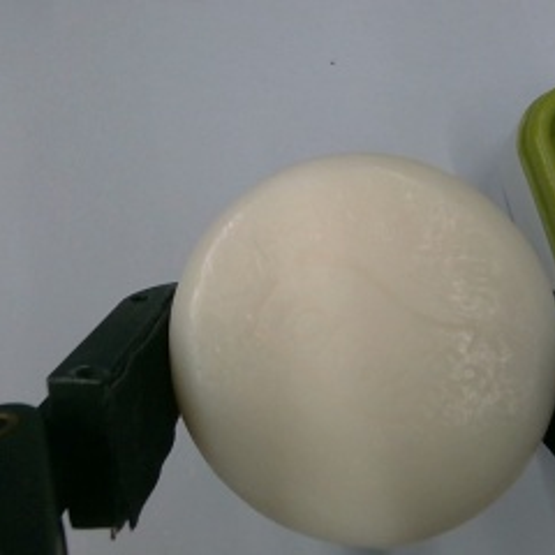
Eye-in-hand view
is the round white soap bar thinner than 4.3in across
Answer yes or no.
yes
